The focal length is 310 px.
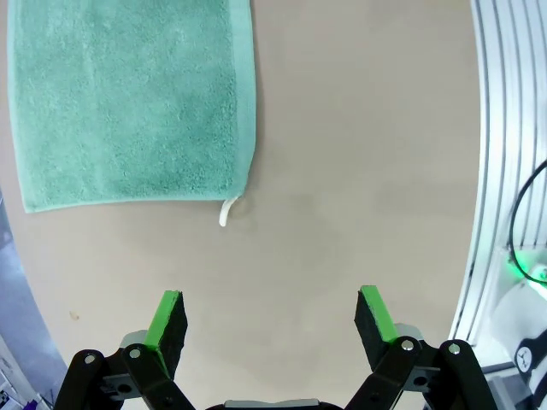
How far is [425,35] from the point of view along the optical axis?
20.2 cm

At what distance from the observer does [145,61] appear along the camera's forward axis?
9.76 inches

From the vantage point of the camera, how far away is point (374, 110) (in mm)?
231

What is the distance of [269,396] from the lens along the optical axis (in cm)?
35.0

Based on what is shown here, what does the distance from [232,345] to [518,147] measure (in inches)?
17.82

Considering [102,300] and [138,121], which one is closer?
[138,121]

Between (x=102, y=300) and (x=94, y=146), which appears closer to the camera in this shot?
(x=94, y=146)

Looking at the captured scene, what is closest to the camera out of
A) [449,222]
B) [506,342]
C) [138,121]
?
[449,222]

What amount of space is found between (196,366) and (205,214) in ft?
0.69

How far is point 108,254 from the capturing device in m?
0.32

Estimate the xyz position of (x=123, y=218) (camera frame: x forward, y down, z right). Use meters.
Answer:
(0.303, 0.009, -0.158)

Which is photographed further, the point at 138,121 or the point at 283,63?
the point at 138,121

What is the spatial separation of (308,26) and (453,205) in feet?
0.64

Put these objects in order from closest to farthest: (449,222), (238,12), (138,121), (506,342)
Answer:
(238,12) < (449,222) < (138,121) < (506,342)

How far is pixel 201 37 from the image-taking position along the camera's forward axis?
23.3cm

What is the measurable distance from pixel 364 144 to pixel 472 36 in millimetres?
140

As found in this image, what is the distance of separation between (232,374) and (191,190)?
235mm

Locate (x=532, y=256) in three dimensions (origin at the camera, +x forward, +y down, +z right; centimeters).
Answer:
(35.5, 7.2, 40.1)

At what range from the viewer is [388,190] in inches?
9.76

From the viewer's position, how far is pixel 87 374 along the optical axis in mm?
77

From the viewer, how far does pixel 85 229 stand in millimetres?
319

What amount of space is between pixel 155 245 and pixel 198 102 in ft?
0.50

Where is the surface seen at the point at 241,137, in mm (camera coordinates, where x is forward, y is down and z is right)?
(254, -60, -26)
